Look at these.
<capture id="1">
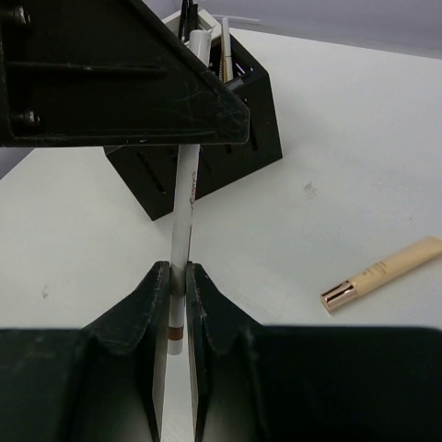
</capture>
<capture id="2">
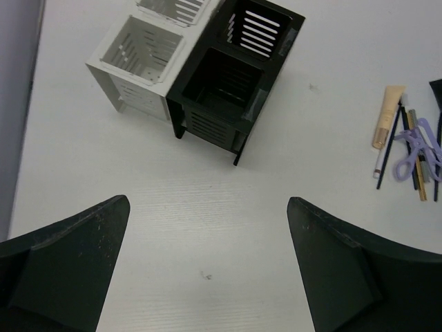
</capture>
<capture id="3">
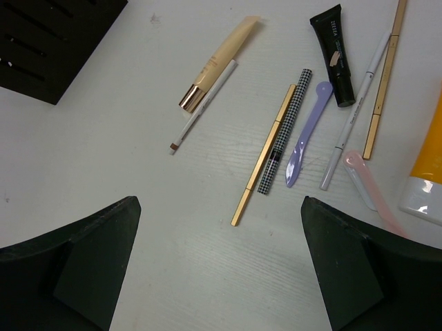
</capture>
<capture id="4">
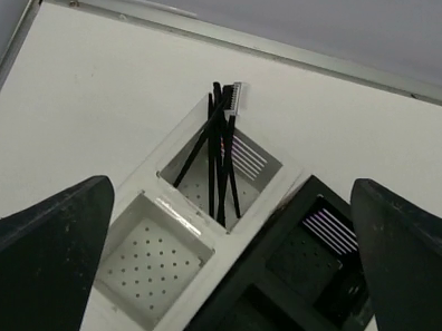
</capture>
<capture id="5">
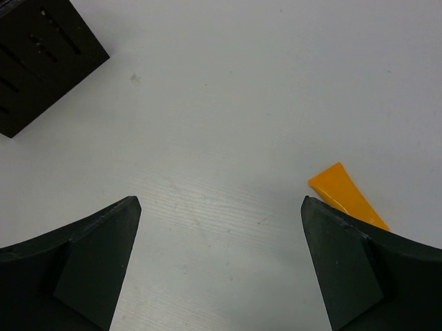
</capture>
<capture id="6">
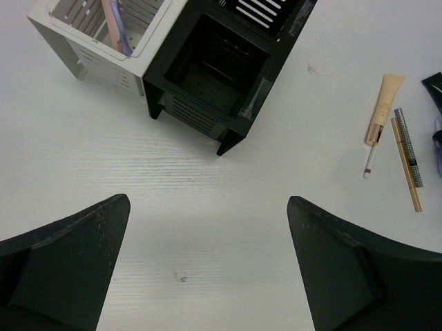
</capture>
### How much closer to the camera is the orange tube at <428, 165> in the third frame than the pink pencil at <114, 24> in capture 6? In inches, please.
2.6 inches

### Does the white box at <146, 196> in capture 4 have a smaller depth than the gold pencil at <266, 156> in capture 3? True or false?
False

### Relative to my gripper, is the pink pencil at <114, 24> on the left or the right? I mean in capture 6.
Left

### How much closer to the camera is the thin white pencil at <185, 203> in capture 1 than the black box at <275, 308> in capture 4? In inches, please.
8.2 inches

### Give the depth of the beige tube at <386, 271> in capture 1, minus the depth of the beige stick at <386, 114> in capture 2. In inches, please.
-4.4 inches

